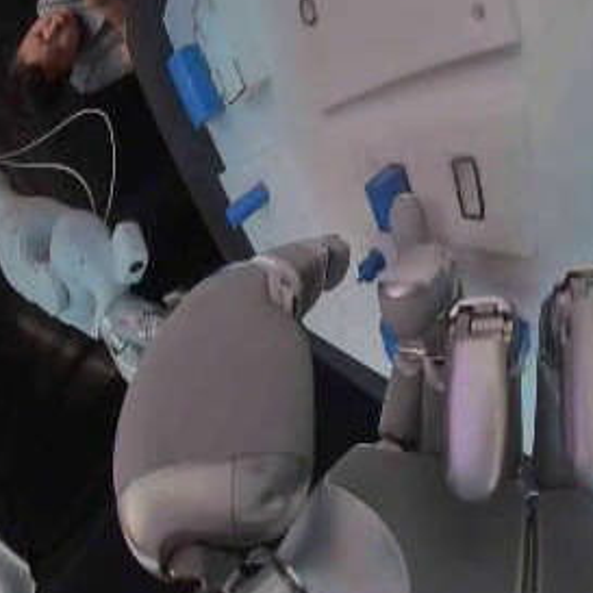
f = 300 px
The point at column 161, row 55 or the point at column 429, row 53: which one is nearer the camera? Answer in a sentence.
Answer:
Pretty sure it's the point at column 429, row 53.
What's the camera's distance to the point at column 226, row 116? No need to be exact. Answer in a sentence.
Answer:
It's roughly 26 centimetres from the lens.
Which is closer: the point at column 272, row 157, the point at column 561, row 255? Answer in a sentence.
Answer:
It looks like the point at column 561, row 255 is nearer.
